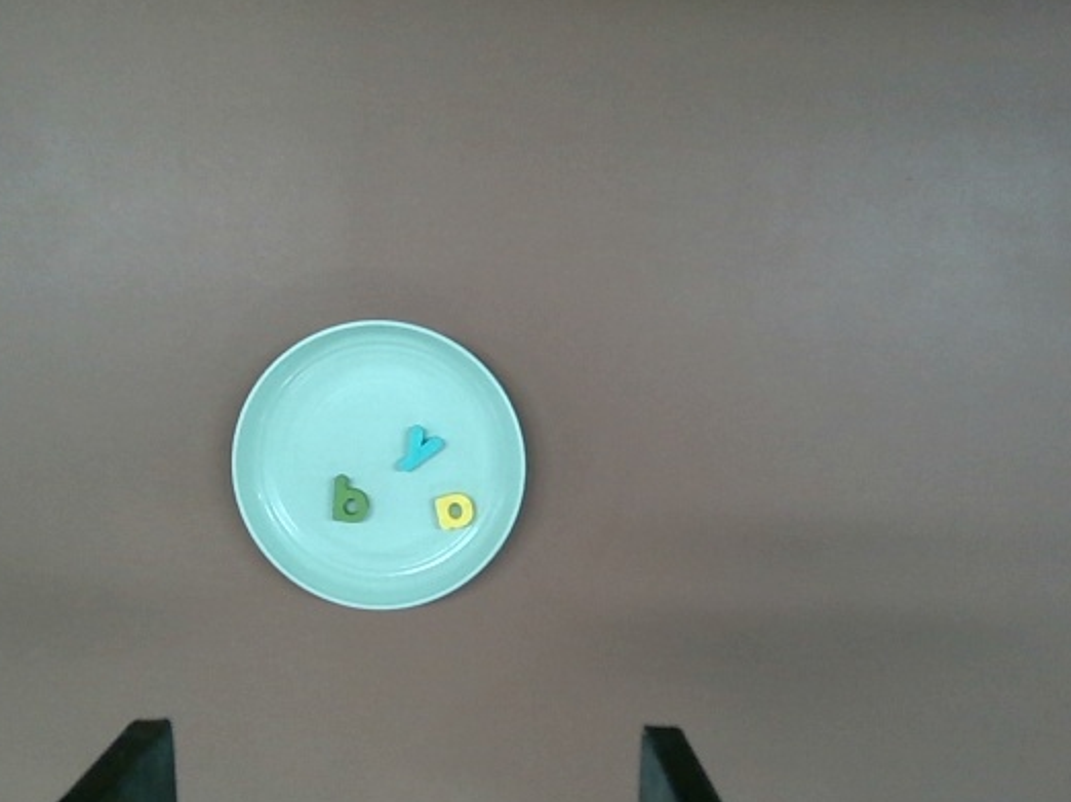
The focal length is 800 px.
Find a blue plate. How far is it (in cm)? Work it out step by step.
Location: (376, 439)
Edge pixels: (232, 464), (524, 464)
Apparent size = 524 − 232 = 292 px
Actual size ≈ 19.8 cm
Distance = focal length × actual size / apparent size = 800 × 19.8 / 292 = 54.2 cm
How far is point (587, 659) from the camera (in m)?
0.58
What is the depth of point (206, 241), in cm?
54.0
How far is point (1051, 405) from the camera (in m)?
0.55
